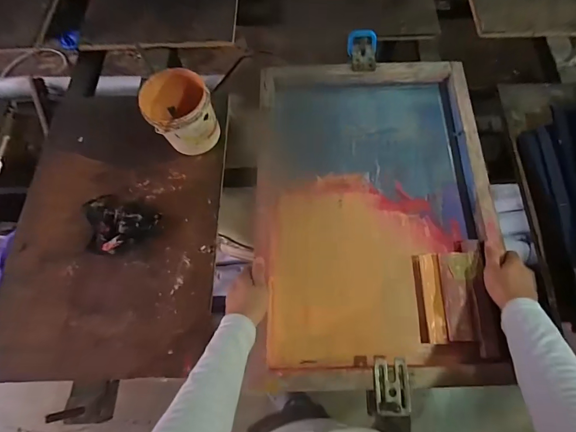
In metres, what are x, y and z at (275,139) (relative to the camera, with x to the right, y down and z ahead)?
(-0.023, -0.159, 0.701)

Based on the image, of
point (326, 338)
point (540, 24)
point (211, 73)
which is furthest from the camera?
point (211, 73)

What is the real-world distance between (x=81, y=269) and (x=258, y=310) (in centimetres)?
37.8

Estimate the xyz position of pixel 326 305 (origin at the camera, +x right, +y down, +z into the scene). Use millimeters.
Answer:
(70, 160, 597)

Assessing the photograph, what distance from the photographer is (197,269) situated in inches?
25.69

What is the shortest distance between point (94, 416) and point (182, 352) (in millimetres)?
177

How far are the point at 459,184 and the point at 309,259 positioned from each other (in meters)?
0.344

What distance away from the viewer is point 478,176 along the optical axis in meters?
0.623

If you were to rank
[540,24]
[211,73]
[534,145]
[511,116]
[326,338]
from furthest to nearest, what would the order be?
1. [211,73]
2. [540,24]
3. [511,116]
4. [534,145]
5. [326,338]

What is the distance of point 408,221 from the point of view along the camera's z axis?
640mm

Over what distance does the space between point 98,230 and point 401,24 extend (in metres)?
0.855

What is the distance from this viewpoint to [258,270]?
23.14 inches

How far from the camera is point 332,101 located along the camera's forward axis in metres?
0.753

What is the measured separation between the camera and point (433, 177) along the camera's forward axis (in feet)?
2.198

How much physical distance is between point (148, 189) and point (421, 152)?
584mm

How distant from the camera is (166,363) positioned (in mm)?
586

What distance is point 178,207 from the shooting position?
27.70 inches

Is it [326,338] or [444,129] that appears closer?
[326,338]

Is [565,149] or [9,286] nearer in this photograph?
[565,149]

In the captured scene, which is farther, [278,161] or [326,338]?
[278,161]

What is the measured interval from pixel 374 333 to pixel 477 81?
6.996 ft

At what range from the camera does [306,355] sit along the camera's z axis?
0.572m

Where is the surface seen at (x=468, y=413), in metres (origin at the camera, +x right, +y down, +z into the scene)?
(0.657, 0.717, 1.165)
